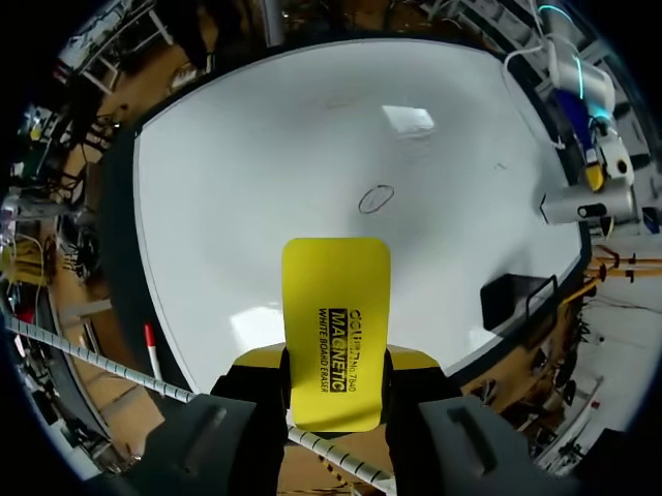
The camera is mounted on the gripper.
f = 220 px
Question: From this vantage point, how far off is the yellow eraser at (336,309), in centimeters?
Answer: 8.6 centimeters.

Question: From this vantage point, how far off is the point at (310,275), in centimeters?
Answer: 8.7 centimeters.

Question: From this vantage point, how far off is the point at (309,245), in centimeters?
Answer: 8.8 centimeters.

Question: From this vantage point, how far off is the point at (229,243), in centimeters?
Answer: 24.7 centimeters.

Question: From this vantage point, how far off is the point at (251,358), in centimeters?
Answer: 7.9 centimeters.

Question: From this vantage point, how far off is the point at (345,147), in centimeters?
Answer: 25.6 centimeters.

